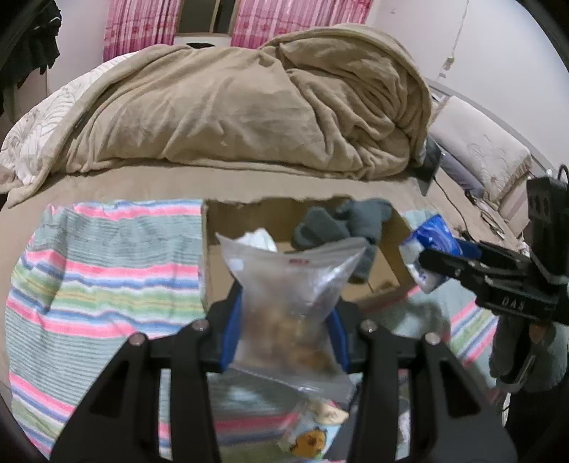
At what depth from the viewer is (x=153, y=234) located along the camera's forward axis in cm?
23.2

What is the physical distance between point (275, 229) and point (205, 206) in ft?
0.304

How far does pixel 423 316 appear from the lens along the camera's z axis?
0.244 metres

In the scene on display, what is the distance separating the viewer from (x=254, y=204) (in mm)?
227

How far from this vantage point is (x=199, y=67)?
406mm

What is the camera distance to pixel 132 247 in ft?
0.736

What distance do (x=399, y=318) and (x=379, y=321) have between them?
0.036 metres

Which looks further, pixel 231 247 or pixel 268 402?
pixel 268 402

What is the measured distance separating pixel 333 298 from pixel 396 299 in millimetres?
221

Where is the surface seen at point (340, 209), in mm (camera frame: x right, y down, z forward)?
(71, -25, 261)

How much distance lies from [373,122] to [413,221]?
25.1 centimetres

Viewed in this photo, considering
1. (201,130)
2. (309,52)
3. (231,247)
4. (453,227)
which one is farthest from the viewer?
(453,227)

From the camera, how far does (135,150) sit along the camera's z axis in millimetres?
332

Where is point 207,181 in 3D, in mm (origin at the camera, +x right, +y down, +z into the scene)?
(-138, -90, 375)

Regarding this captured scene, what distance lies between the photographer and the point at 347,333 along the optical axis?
73 mm

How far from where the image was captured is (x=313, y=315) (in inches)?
3.48

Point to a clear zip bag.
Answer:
[288,306]

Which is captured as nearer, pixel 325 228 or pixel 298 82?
pixel 325 228
